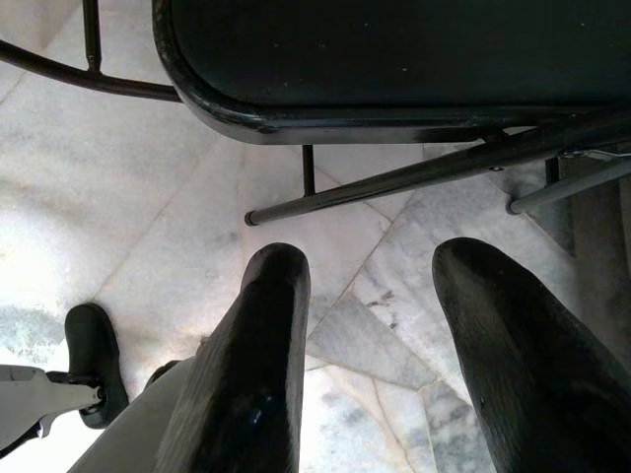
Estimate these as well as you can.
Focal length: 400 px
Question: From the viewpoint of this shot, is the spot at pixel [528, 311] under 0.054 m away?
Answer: No.

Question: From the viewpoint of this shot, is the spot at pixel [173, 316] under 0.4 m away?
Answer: No.

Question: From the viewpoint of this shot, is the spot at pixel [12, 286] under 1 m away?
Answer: Yes.

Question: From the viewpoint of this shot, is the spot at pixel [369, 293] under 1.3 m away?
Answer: Yes.

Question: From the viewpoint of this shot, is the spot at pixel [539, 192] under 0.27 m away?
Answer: No.

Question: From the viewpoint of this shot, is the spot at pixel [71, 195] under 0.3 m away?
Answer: No.

